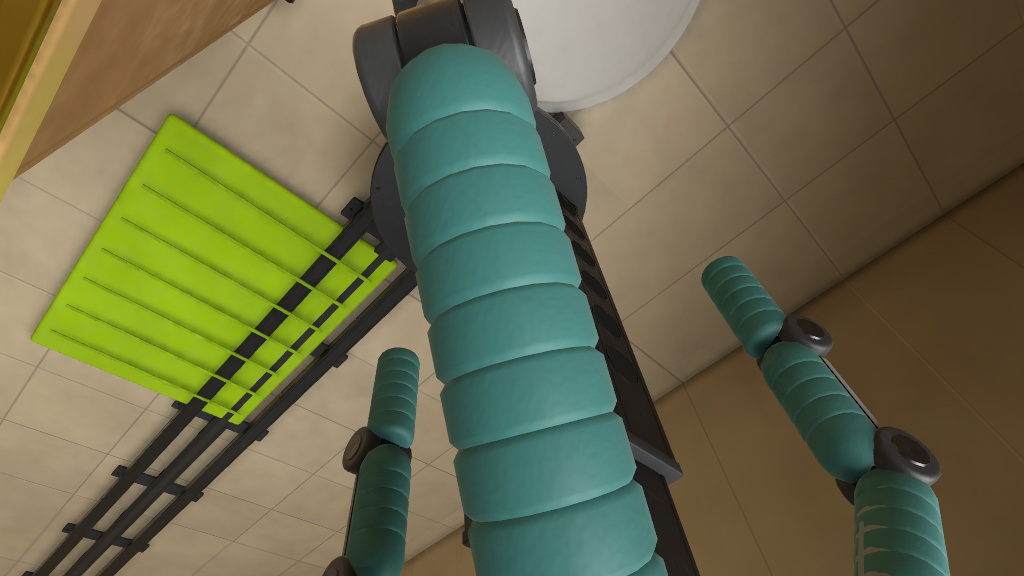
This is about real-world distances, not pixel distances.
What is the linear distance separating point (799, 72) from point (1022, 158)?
0.747 meters

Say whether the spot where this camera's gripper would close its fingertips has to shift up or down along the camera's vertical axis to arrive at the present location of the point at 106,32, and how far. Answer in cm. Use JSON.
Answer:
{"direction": "up", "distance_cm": 16.5}

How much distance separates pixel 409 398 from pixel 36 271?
1.647 metres

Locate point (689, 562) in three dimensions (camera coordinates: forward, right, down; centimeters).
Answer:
(50.8, 17.1, 26.5)

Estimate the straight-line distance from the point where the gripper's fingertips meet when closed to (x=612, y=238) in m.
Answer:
1.299

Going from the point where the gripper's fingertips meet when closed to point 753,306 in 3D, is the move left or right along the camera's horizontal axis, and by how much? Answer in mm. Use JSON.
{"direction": "right", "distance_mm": 69}

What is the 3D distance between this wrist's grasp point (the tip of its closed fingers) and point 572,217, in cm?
83.7

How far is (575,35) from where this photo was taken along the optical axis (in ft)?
3.596

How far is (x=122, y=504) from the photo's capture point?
1.965m

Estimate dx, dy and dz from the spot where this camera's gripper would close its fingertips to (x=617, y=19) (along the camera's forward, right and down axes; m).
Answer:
(0.910, 0.211, -0.537)

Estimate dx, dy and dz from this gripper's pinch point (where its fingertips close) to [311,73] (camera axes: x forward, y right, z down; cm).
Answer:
(93.6, -43.0, -43.7)

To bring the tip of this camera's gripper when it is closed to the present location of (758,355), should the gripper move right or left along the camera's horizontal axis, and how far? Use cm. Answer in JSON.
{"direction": "right", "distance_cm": 7.0}

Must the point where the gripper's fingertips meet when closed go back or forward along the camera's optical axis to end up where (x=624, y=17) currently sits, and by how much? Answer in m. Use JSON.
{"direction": "forward", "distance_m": 0.909}

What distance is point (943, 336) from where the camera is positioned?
52.59 inches

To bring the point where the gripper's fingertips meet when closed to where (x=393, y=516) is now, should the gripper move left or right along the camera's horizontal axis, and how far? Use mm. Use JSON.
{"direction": "left", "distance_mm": 40}

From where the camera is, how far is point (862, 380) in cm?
142.0

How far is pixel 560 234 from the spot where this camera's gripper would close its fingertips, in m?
0.126

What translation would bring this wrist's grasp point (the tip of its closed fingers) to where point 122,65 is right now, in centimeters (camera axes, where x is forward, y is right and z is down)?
(27.5, -34.0, -17.4)

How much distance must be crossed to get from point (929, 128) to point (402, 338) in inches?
59.61

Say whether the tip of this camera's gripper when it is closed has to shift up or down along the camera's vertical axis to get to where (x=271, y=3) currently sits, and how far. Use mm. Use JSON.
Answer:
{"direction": "up", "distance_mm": 539}
